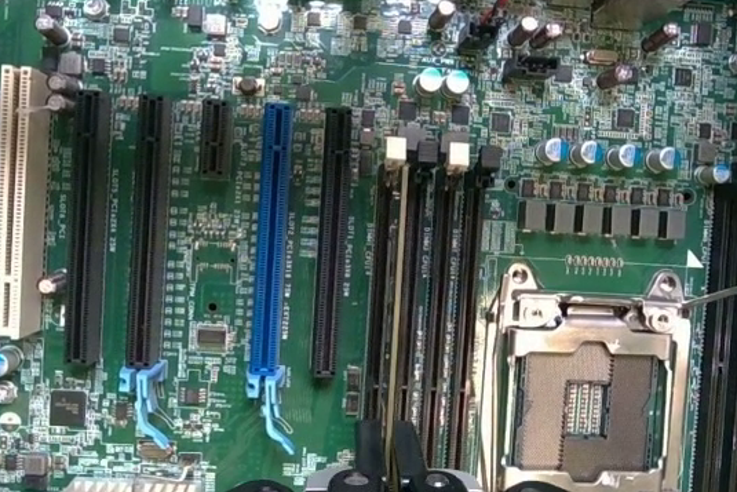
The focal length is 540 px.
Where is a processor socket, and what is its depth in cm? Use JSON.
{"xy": [586, 372], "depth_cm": 19.5}
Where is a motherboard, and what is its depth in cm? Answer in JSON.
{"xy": [252, 219], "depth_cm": 18.9}
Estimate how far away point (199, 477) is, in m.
0.190
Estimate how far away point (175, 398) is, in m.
0.189
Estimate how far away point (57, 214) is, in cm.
18.4
